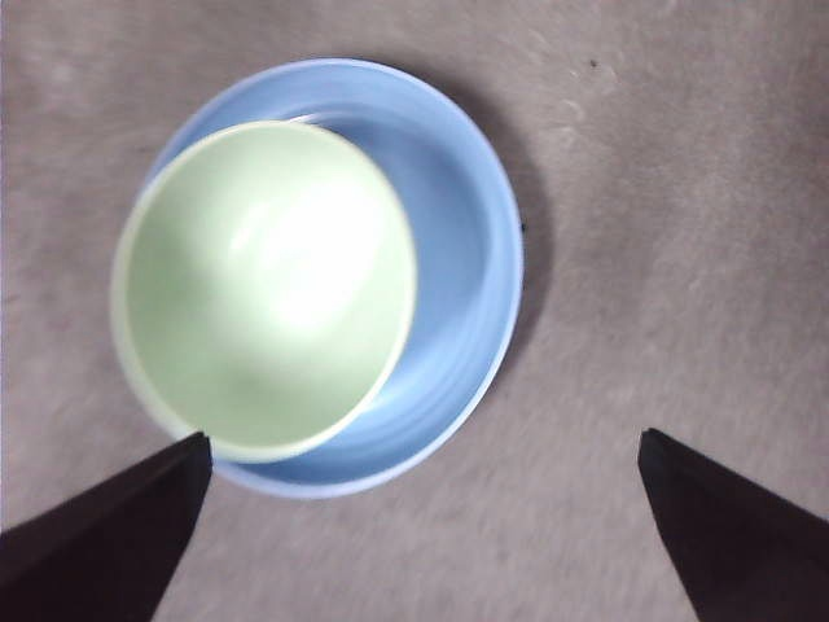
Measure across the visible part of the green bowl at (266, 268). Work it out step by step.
Real size ≈ 13.9 cm
Edges: (264, 122), (264, 460)
Apparent size = 460 - 122 = 338 px
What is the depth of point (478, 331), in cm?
27.9
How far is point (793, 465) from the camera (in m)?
0.245
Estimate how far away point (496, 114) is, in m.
0.292
